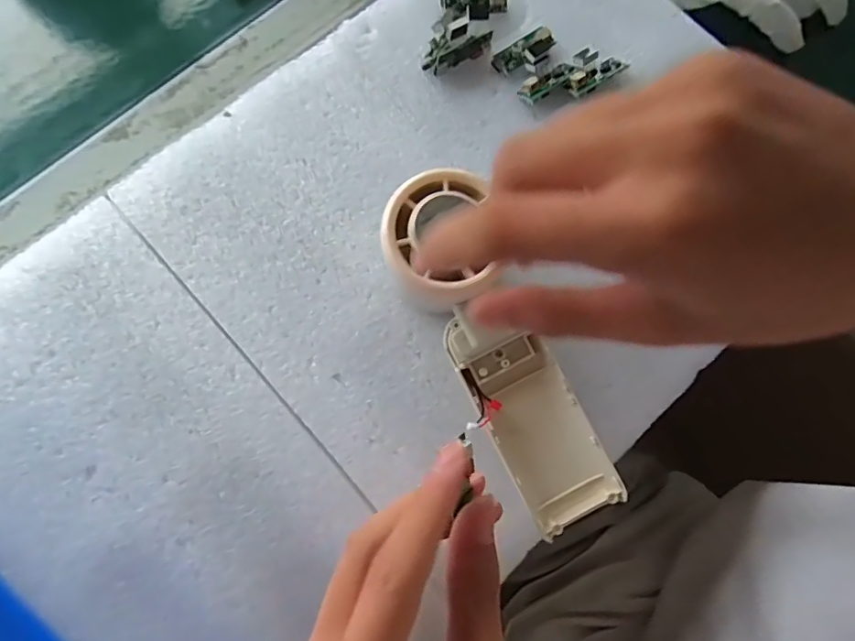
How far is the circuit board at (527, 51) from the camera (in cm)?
29.6
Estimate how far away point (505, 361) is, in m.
0.21
